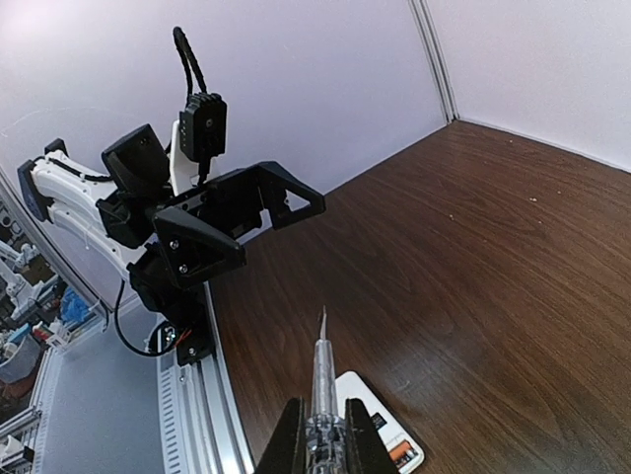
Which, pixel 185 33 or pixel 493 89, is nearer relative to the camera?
pixel 185 33

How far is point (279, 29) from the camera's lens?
59.0cm

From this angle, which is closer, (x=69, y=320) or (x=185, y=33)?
(x=185, y=33)

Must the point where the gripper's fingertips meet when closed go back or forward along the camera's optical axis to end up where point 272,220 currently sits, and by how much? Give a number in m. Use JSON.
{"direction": "forward", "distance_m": 0.235}

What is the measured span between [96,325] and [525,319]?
0.859 m

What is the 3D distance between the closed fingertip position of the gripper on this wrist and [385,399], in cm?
26.7

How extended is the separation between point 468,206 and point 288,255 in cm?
32.1

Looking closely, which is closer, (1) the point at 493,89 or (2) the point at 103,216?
(2) the point at 103,216

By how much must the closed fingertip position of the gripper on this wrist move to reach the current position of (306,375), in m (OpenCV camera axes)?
(-0.019, 0.117, 0.293)

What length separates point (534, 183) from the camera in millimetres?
479

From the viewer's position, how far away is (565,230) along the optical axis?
0.381 m

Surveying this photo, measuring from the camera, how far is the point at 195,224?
0.736ft

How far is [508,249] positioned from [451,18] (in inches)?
21.83

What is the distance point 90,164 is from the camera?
1.792 ft

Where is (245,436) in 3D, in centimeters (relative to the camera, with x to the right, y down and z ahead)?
(-8.9, 24.0, 34.1)

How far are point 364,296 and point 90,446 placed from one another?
0.519m

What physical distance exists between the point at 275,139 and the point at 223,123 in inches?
17.36

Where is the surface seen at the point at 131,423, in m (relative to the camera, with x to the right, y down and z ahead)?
(-0.291, 0.291, 0.404)

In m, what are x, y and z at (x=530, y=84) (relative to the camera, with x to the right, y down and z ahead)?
(0.422, -0.300, 0.531)

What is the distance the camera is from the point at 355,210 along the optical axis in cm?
62.3

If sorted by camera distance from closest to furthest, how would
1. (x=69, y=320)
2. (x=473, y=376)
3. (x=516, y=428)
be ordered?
(x=516, y=428) < (x=473, y=376) < (x=69, y=320)

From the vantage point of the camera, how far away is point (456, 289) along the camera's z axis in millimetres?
394

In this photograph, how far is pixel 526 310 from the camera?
1.071ft

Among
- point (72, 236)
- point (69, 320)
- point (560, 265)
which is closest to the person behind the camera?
point (560, 265)

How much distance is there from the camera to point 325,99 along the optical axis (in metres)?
0.692

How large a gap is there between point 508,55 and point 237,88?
558mm

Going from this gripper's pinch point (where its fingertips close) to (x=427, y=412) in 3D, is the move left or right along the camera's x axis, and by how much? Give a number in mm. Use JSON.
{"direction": "right", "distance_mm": 106}
